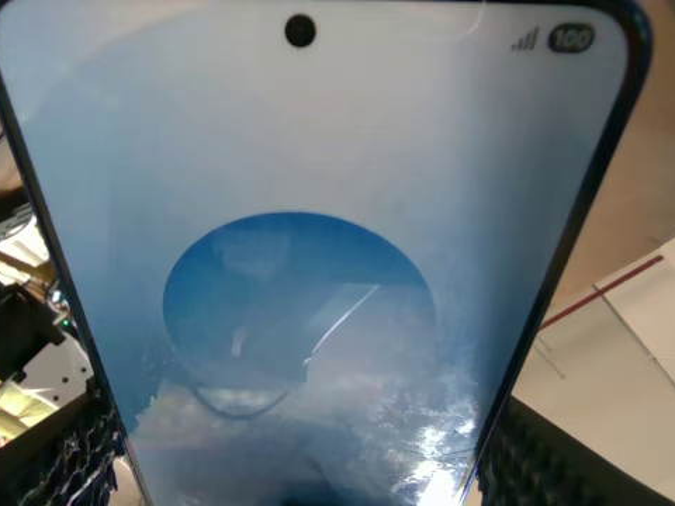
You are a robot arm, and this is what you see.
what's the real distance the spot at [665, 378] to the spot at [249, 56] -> roughly 358.0 centimetres
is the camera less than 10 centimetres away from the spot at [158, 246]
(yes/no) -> yes
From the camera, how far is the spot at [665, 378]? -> roughly 292.0 centimetres
